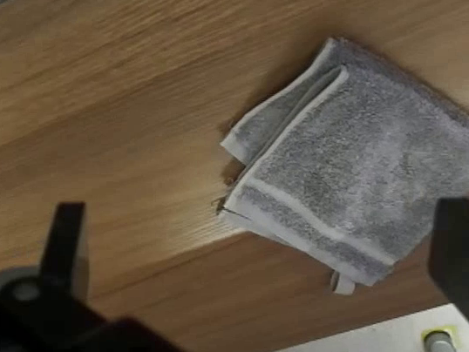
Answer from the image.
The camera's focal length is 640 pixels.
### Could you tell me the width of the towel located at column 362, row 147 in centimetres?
18.5

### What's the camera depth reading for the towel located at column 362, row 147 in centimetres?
50.9

